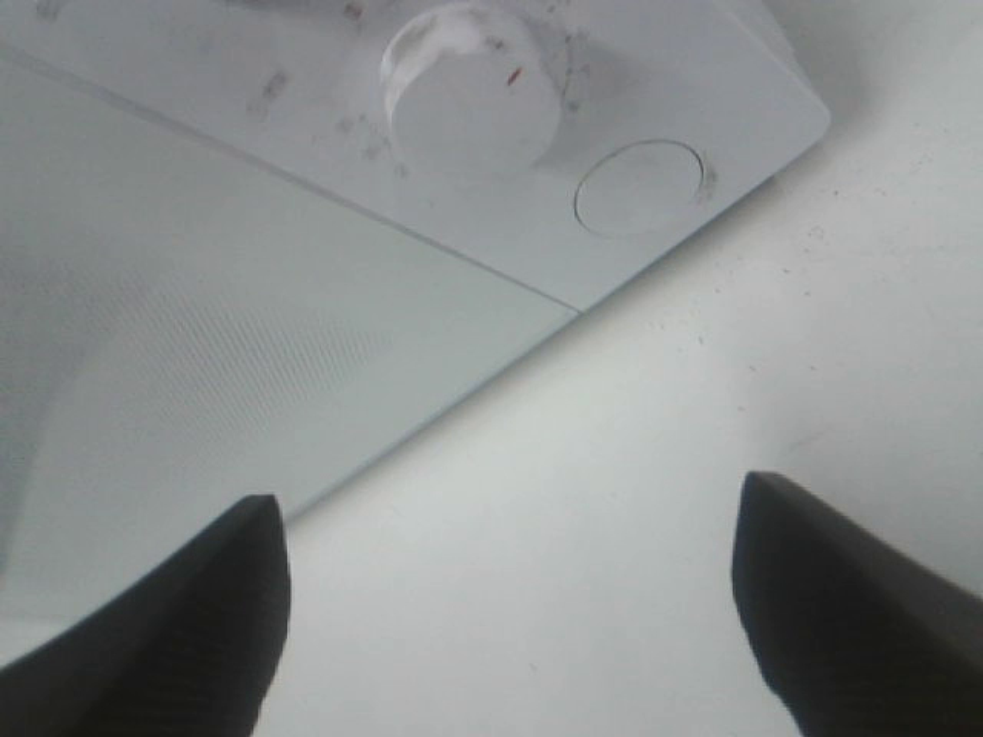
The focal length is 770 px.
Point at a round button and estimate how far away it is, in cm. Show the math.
Location: (638, 188)
Opposite edges: (576, 214), (702, 163)
Size in pixels = √((702 − 576)² + (214 − 163)²) = 136 px
Physical size ≈ 3.6 cm
Distance from the camera = focal length × physical size ÷ size in pixels = 770 × 3.6 ÷ 136 = 20.4 cm
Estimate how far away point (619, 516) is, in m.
0.227
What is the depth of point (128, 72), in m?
0.162
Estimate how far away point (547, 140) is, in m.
0.169
